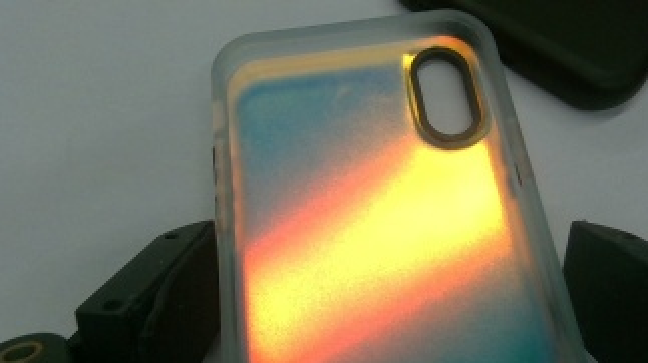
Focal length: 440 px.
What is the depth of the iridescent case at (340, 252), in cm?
8.8
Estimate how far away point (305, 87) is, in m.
0.099
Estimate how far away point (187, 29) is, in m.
0.128
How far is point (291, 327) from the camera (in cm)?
8.4
